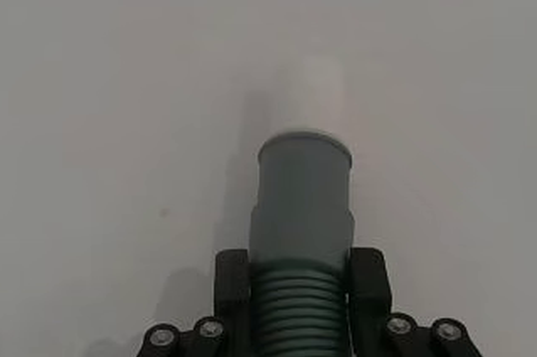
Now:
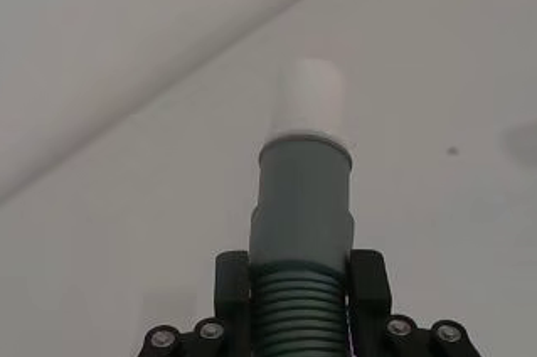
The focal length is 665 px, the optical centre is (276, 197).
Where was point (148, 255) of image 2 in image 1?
[109, 15]
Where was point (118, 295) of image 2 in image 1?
[59, 57]
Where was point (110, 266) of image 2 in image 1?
[56, 20]
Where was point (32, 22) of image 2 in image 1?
out of view
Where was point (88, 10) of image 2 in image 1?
out of view
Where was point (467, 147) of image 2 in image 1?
out of view
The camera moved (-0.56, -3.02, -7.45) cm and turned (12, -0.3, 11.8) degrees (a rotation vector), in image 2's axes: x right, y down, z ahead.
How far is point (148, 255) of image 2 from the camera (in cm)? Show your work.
Same point in image 1: (109, 15)
Lens distortion: small
Without the rotation = (109, 15) rotated by (-12, 0.3, -11.8) degrees = (99, 194)
Shift in y = 194 − 255 = -61 px
Pixels from centre = 194 − 197 = -3 px
Depth = (focal length × move down − pixels from centre × move ahead) / shift = (665 × (-3.02) − (-3) × (-7.45)) / (-61) = (-2008.3 − 22.35) / (-61) = -2030.65 / (-61) = 33.3 cm
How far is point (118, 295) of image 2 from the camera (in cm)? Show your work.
Same point in image 1: (59, 57)
Lens distortion: small
Without the rotation = (59, 57) rotated by (-12, 0.3, -11.8) degrees = (57, 243)
Shift in x = 57 − 118 = -61 px
Pixels from centre = 57 − 276 = -219 px
Depth = (focal length × move right − pixels from centre × move ahead) / shift = (665 × (-0.56) − (-219) × (-7.45)) / (-61) = (-372.4 − 1631.55) / (-61) = -2003.95 / (-61) = 32.9 cm
